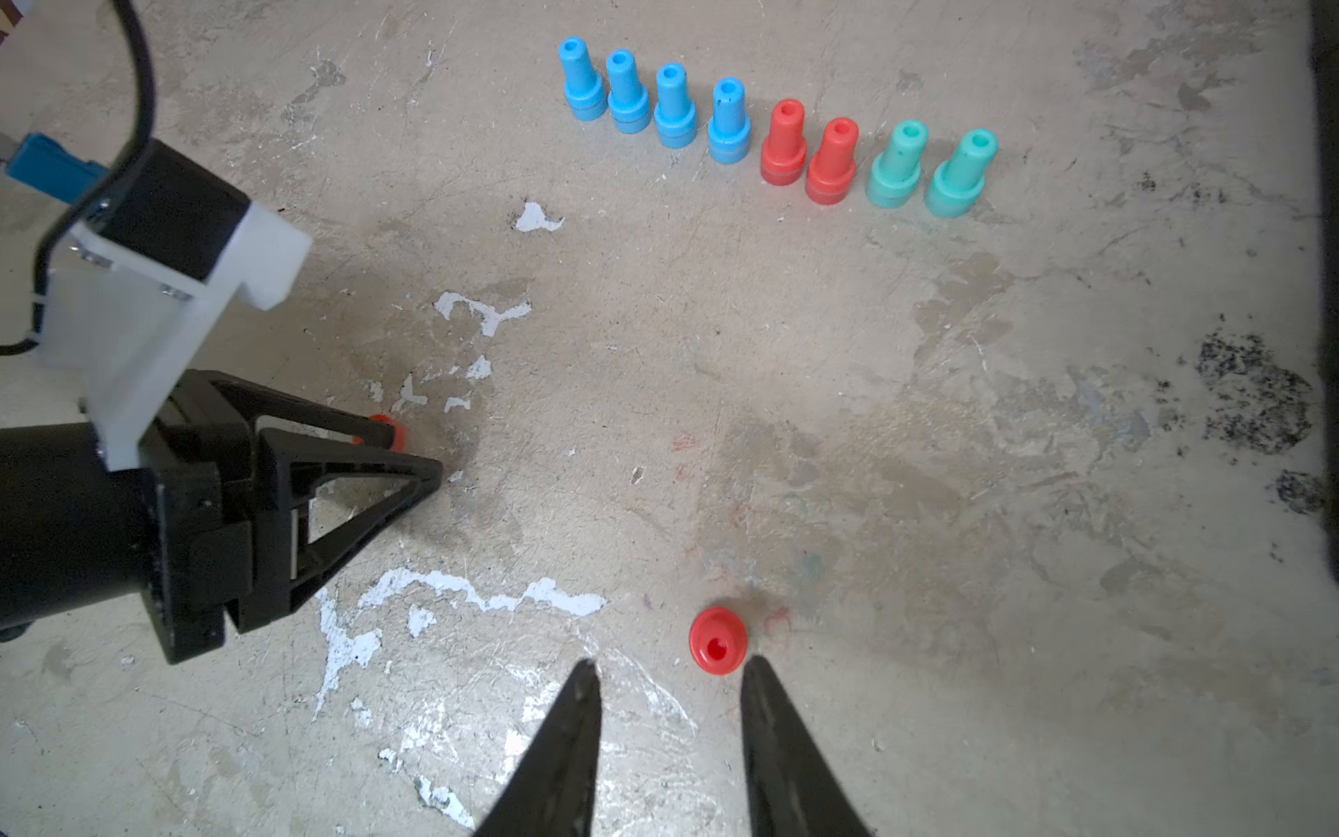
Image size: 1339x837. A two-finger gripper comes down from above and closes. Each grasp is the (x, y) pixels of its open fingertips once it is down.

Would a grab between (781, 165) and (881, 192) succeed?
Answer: No

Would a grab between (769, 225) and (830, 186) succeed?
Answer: No

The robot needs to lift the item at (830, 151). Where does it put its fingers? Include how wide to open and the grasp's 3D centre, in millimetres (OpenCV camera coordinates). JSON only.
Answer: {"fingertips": [[801, 203], [858, 160]], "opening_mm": 42, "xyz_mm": [94, -126, 271]}

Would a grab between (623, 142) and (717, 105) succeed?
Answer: No

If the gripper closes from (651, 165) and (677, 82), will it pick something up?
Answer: Yes

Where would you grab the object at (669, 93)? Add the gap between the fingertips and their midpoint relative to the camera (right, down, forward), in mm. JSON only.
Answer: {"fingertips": [[661, 165], [694, 86]], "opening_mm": 60, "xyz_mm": [7, -170, 295]}

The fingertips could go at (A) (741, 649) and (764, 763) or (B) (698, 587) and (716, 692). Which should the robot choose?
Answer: B

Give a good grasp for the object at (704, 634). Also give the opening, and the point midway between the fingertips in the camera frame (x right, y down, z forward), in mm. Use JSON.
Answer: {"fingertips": [[668, 631], [771, 640]], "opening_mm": 46, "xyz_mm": [24, 92, 213]}

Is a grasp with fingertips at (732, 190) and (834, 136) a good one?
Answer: No

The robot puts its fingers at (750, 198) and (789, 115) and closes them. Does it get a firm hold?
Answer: Yes

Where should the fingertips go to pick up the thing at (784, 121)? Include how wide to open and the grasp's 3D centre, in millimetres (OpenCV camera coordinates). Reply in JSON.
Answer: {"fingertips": [[742, 197], [821, 125]], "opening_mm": 66, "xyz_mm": [68, -141, 278]}

